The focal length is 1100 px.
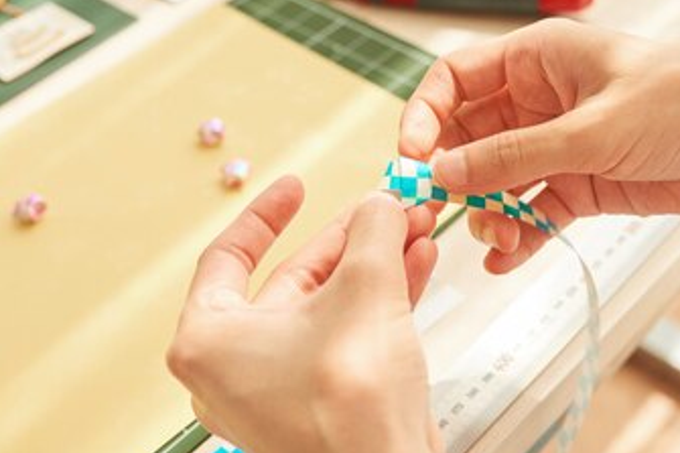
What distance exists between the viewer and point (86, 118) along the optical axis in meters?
0.81

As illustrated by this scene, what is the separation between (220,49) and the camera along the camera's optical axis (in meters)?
0.85

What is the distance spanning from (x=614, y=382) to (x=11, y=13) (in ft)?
3.55

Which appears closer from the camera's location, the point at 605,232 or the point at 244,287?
the point at 244,287

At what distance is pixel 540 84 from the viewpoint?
0.72 m

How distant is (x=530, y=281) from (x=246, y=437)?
9.4 inches

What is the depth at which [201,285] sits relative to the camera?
0.57 meters

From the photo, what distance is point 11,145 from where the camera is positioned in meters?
0.79

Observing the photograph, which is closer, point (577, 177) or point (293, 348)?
point (293, 348)

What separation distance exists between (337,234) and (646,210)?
245 millimetres

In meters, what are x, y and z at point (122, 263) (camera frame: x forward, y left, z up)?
(0.70, 0.13, -0.02)

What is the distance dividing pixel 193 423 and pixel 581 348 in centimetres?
23

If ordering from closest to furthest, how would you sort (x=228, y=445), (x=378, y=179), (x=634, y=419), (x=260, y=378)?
1. (x=260, y=378)
2. (x=228, y=445)
3. (x=378, y=179)
4. (x=634, y=419)

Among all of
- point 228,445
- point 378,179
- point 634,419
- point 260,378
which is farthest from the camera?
point 634,419

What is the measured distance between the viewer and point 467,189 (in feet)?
2.14

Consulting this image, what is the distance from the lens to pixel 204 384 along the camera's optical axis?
0.54 metres

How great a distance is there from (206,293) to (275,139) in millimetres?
232

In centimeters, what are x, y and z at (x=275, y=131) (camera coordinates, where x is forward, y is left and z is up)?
(78, 5, 7)

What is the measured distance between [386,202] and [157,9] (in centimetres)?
41

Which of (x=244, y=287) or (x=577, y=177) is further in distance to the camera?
(x=577, y=177)

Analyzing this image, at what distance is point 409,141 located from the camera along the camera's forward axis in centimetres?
68

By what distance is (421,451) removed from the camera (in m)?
0.49

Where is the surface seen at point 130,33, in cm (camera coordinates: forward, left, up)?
(88, 17, 15)
